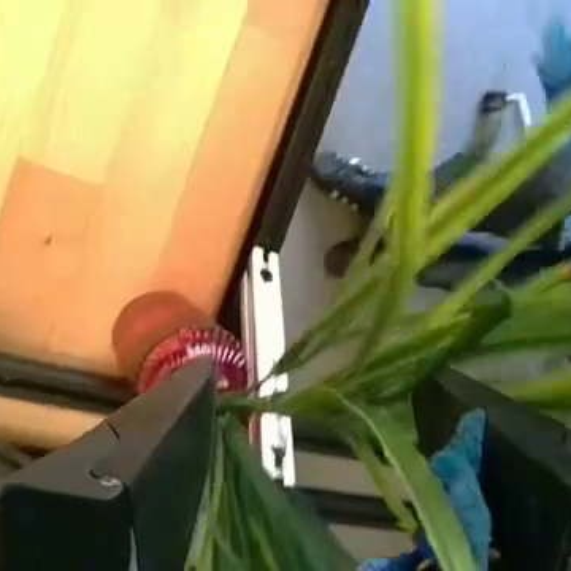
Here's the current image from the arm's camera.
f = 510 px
I need the approach-axis distance from the fingertips to the black frame rail seen at (287, 176). -> 25 centimetres
